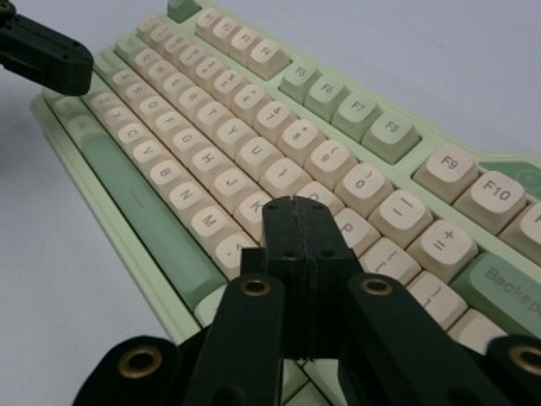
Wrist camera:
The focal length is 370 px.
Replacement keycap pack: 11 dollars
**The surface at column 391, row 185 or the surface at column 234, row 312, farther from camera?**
The surface at column 391, row 185 is deeper.

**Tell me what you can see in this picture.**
A green and cream keyboard lies on a pale surface, with my black gripper in front of it and another dark piece at the upper left.

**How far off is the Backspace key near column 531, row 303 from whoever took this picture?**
Approximately 11.5cm.

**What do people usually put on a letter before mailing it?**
A postage stamp

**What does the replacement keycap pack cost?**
11 dollars

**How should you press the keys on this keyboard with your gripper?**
Gently, with the jaws closed

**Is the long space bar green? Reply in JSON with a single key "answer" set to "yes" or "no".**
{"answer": "yes"}

